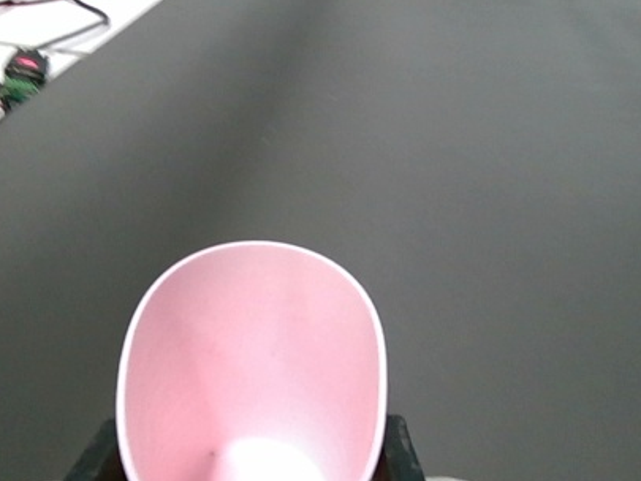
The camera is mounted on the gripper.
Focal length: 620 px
Would you say the surface at [301, 431] is behind the surface at [529, 22], depth-wise, from the camera's view?
no
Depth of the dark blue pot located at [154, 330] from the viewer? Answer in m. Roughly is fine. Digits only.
dark blue pot not visible
Length of the straight line joining the cup located at [254, 410] and the surface at [399, 231]? Answer in m. Roughly is fine. Digits only.
0.23
